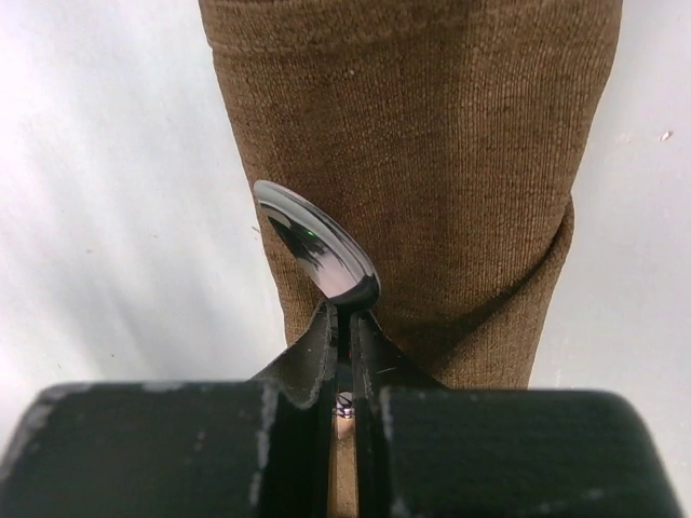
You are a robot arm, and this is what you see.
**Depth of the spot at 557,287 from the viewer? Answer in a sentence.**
The estimated depth of the spot at 557,287 from the camera is 13.6 cm.

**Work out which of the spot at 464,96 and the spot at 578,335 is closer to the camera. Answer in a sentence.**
Checking the spot at 464,96 against the spot at 578,335, the one with less depth is the spot at 464,96.

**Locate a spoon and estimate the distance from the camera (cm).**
314,254, 12.7 cm

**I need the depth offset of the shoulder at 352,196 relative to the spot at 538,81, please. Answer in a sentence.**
This photo doesn't show any shoulder.

